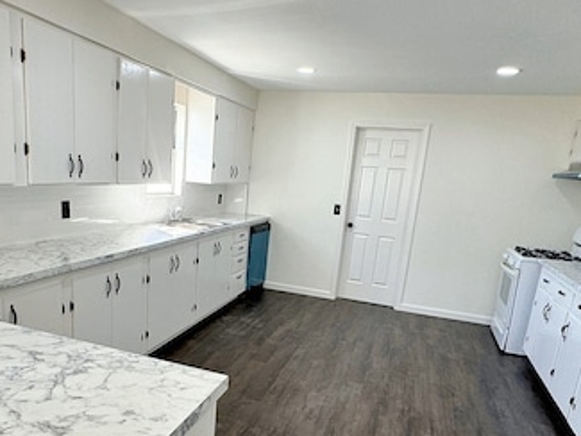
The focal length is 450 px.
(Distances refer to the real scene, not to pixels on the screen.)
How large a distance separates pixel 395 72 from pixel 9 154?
321cm

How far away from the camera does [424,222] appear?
207 inches

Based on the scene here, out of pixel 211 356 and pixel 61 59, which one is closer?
pixel 61 59

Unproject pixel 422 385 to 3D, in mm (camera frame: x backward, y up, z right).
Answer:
(-3418, -1282, 975)

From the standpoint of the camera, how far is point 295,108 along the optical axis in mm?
5533

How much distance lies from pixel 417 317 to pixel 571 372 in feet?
7.26

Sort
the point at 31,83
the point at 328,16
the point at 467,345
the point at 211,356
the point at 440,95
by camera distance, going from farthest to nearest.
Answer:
the point at 440,95 > the point at 467,345 > the point at 211,356 > the point at 328,16 > the point at 31,83

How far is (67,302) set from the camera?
231cm

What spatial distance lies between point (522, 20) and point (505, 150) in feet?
7.95

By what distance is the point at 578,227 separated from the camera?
4.84 meters

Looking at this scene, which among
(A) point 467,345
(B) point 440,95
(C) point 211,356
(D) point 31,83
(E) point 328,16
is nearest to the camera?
(D) point 31,83

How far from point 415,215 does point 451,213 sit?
0.36 m

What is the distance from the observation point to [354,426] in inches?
107

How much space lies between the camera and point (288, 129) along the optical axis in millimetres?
5561

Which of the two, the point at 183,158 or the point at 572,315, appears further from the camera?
the point at 183,158

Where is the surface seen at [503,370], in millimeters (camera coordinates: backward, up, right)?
(-3887, -1309, 1746)

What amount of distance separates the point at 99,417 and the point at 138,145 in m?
2.67

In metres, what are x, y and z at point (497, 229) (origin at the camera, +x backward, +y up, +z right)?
(-5.10, -0.18, 2.13)

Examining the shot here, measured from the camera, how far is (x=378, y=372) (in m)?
3.56

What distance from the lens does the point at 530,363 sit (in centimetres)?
401

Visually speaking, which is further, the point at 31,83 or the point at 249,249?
the point at 249,249

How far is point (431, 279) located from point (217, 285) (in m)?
2.47

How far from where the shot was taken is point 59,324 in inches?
89.0
